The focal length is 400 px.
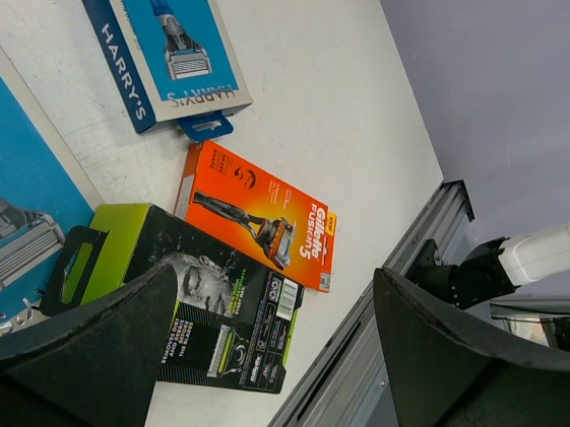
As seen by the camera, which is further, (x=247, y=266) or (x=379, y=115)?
(x=379, y=115)

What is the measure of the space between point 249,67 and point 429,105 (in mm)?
493

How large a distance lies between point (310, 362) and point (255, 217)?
18.0 cm

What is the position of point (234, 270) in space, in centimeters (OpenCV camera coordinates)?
(-3.6, 4.1, 28.6)

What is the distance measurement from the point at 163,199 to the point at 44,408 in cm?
28.2

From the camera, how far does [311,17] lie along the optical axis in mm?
546

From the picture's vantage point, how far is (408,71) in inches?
31.36

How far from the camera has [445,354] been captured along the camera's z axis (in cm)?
8.0

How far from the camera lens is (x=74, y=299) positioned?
22.0 cm

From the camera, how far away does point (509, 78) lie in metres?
0.703

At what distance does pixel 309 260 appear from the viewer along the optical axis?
1.402 feet

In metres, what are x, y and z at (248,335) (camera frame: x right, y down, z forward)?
(-0.028, 0.092, 0.298)

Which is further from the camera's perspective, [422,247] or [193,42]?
[422,247]

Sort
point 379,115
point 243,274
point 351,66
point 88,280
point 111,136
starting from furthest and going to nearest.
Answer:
1. point 379,115
2. point 351,66
3. point 111,136
4. point 243,274
5. point 88,280

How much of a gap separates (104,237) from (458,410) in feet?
0.702

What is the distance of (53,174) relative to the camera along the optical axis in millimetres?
251

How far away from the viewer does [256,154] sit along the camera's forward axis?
431mm

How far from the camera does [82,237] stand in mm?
234

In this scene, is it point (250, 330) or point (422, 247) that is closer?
point (250, 330)

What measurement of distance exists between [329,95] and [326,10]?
0.133 meters

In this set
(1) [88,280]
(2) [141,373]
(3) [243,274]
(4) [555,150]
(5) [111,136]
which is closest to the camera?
(2) [141,373]

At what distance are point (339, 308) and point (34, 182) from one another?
0.359 m

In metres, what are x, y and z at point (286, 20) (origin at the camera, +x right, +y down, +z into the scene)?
(0.001, -0.241, 0.505)
